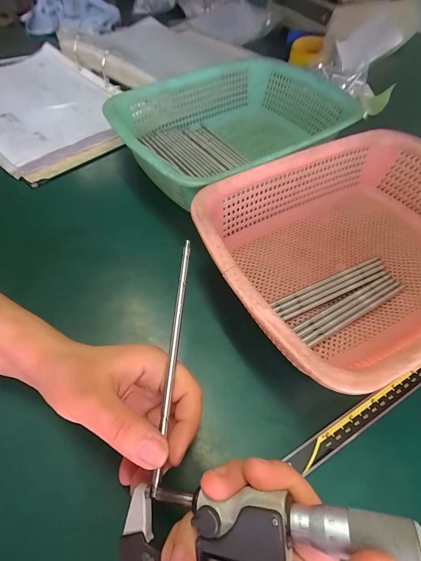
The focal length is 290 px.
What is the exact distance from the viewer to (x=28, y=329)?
7.92 inches

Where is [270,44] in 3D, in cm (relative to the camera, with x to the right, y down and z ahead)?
(15.2, -60.2, 73.1)

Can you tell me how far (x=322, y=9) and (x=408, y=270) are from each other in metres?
0.635

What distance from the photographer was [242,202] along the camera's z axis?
30.5cm

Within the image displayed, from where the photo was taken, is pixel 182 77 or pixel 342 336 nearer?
pixel 342 336

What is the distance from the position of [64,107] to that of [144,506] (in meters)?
0.522

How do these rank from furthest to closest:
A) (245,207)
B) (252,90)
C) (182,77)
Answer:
1. (252,90)
2. (182,77)
3. (245,207)

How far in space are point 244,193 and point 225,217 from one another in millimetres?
30

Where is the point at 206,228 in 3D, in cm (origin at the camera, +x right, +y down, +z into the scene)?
(-0.3, -4.6, 25.0)

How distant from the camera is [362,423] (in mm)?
228

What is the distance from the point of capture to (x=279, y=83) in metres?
0.434

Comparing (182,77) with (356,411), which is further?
(182,77)

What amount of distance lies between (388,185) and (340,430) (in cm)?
30.3

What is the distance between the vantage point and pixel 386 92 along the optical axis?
52.6cm

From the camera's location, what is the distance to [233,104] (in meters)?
0.473

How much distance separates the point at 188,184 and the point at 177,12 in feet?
2.319

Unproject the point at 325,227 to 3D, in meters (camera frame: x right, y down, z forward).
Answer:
(0.142, -0.066, 0.353)

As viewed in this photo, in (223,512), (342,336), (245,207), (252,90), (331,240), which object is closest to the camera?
(223,512)

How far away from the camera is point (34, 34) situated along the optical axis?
22.11 inches

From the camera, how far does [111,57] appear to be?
0.459 m

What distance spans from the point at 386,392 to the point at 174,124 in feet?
1.441

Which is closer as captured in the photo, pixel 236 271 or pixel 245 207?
pixel 236 271

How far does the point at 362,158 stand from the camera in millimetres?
350
